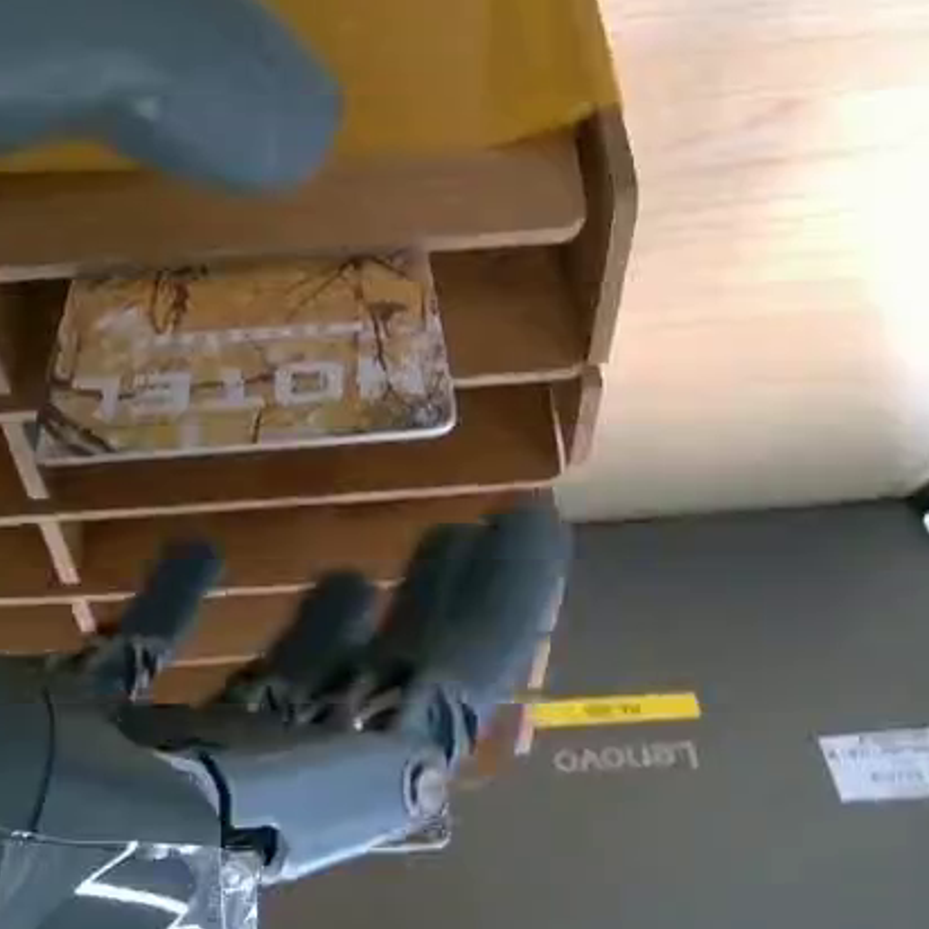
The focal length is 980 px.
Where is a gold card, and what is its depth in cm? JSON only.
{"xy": [246, 357], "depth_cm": 13.5}
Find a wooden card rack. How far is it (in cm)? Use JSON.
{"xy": [143, 213], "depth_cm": 15.1}
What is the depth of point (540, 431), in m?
0.192
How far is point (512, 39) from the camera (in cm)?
15.0
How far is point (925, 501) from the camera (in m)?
0.510
